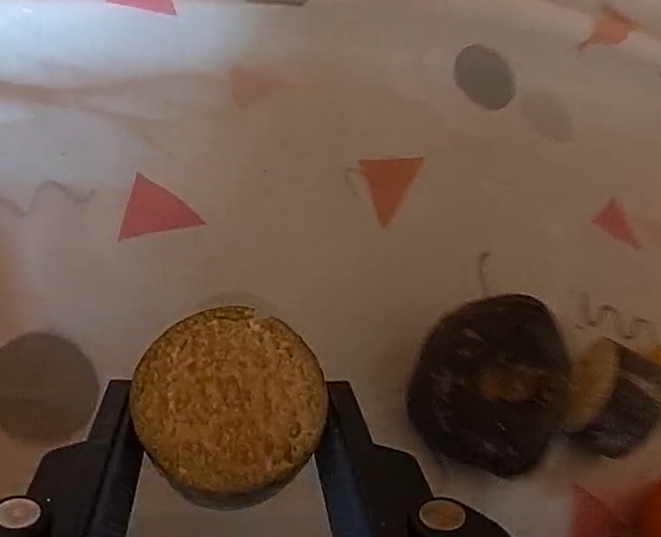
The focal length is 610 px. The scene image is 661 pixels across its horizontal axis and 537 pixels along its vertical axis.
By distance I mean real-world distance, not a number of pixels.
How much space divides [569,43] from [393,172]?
0.428 feet

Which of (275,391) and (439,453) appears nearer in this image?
(275,391)

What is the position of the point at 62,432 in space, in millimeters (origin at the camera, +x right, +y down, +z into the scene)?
(-65, 42, 137)

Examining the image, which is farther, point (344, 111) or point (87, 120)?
point (344, 111)

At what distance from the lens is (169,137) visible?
194 millimetres

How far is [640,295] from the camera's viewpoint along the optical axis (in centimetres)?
22.1

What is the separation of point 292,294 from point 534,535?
0.102 meters

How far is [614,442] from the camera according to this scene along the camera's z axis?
0.166 m

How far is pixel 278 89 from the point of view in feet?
0.716

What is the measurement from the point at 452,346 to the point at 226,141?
0.331ft

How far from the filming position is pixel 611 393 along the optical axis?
161mm

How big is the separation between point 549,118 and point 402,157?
87mm

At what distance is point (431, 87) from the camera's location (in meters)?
0.244

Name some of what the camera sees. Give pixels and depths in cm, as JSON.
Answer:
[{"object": "dark fruit", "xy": [492, 385], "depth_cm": 15.6}, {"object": "smaller cut fruit", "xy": [613, 400], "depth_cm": 16.1}]

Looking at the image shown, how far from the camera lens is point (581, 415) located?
0.167 meters

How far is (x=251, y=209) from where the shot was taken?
0.189 metres

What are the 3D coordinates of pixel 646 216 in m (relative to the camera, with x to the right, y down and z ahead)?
(0.143, -0.021, 0.247)

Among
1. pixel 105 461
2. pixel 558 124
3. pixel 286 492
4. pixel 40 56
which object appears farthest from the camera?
pixel 558 124
